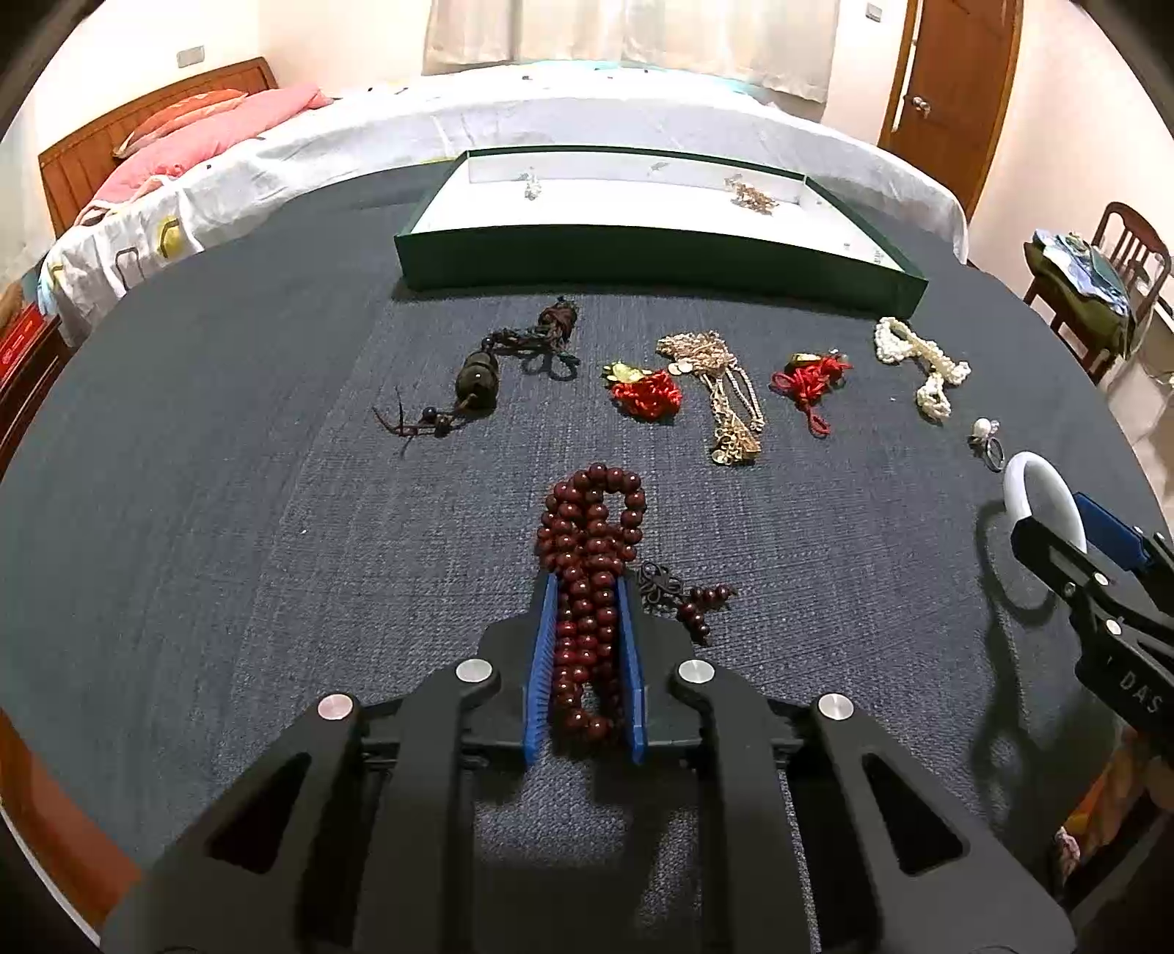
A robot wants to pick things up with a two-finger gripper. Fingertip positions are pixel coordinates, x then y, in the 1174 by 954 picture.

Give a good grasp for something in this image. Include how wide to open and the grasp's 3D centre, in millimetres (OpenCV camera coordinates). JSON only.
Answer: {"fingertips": [[752, 400], [857, 361]], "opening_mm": 81, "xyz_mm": [104, -44, 188]}

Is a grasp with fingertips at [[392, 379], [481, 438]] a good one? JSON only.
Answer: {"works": false, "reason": "slips"}

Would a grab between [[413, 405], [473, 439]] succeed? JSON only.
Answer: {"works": false, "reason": "slips"}

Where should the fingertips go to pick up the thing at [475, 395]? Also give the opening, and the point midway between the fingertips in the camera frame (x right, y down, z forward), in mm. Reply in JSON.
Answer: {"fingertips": [[424, 363], [546, 417]], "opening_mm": 63, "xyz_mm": [-43, -34, 173]}

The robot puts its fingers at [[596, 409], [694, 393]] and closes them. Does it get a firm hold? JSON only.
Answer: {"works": true}

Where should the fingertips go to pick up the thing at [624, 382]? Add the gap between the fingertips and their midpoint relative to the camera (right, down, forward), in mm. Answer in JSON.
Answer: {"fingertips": [[619, 420], [674, 376]], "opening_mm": 35, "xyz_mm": [23, -30, 172]}

